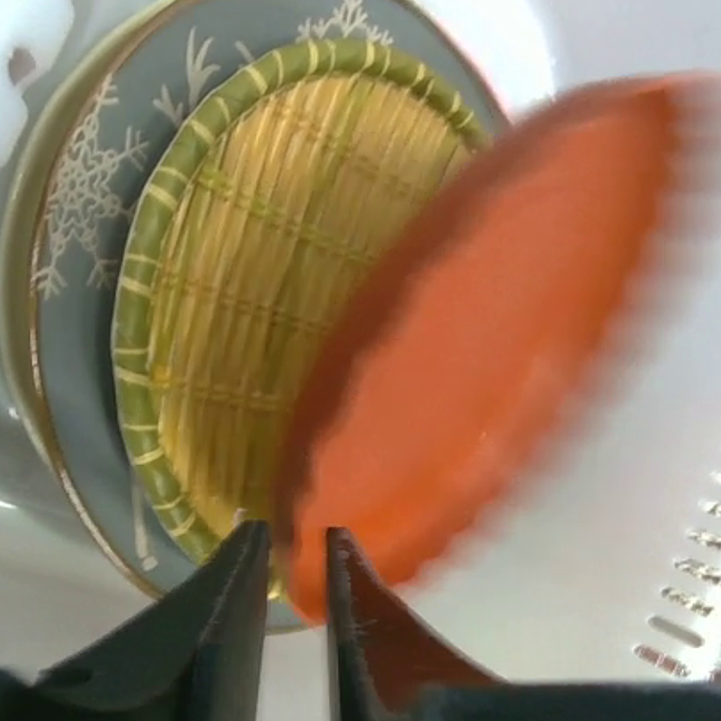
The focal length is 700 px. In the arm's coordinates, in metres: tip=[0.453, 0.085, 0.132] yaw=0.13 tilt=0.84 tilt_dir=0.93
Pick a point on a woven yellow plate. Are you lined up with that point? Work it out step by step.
Woven yellow plate: at (308, 159)
Going straight down, the gripper lands at: (182, 472)
Error right in the picture ≈ 0.051 m
Error up in the picture ≈ 0.084 m
Picture right, in the arm's axes = (cos(yaw), sin(yaw)) = (cos(0.13), sin(0.13)) = (0.992, 0.130)
Picture up, in the arm's axes = (-sin(yaw), cos(yaw)) = (-0.130, 0.992)
Move = error right × picture right + error up × picture up = 0.051 × (0.992, 0.130) + 0.084 × (-0.130, 0.992) = (0.040, 0.090) m
Goal = tip + move = (0.453, 0.085) + (0.040, 0.090) = (0.493, 0.175) m
Distance to move = √(0.040² + 0.090²) = 0.098 m
Lined up (within 0.02 m)? 0.098 ≥ 0.02, so no
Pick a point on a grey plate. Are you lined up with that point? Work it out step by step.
Grey plate: at (209, 34)
Going straight down, the gripper lands at: (182, 472)
Error right in the picture ≈ 0.020 m
Error up in the picture ≈ 0.112 m
Picture right, in the arm's axes = (cos(yaw), sin(yaw)) = (cos(0.13), sin(0.13)) = (0.992, 0.130)
Picture up, in the arm's axes = (-sin(yaw), cos(yaw)) = (-0.130, 0.992)
Move = error right × picture right + error up × picture up = 0.020 × (0.992, 0.130) + 0.112 × (-0.130, 0.992) = (0.005, 0.114) m
Goal = tip + move = (0.453, 0.085) + (0.005, 0.114) = (0.458, 0.199) m
Distance to move = √(0.005² + 0.114²) = 0.114 m
Lined up (within 0.02 m)? 0.114 ≥ 0.02, so no
